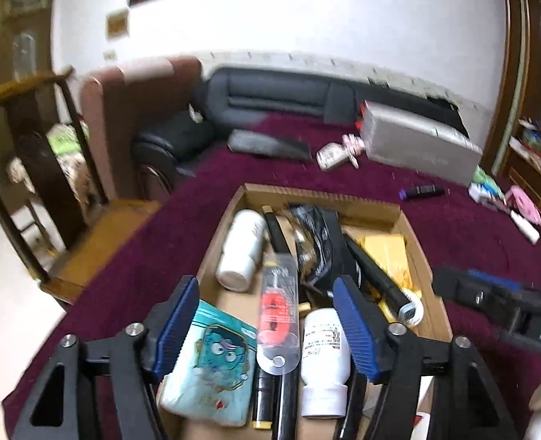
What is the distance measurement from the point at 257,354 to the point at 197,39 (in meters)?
1.96

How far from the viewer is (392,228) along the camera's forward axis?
28.5 centimetres

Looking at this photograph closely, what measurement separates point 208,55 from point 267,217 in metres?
1.74

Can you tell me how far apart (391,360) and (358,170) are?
16.16 inches

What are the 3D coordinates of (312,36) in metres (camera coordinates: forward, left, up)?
(1.274, -0.286, 1.206)

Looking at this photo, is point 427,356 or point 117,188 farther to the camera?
point 117,188

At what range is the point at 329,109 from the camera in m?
1.31

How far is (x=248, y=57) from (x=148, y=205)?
1.32 m

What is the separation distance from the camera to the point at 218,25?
130.9 cm

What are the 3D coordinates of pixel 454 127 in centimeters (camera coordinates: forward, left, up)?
(118.4, -120.4, 59.5)

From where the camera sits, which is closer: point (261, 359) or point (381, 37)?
point (261, 359)

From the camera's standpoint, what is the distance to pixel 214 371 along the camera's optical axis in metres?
0.12

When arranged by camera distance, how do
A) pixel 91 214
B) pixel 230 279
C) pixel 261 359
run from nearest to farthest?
1. pixel 261 359
2. pixel 230 279
3. pixel 91 214

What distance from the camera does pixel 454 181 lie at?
0.45m

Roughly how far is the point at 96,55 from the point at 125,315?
262.5 cm

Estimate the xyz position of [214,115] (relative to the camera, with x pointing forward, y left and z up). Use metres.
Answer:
(1.393, 0.342, 0.647)

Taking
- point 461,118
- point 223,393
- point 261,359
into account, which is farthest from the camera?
point 461,118

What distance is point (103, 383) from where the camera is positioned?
0.12 meters

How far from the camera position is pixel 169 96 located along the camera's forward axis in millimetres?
1262

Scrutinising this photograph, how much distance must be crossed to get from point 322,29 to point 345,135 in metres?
1.23

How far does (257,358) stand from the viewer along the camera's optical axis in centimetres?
14.6

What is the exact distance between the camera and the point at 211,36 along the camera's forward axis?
4.489 ft

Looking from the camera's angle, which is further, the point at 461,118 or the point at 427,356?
the point at 461,118
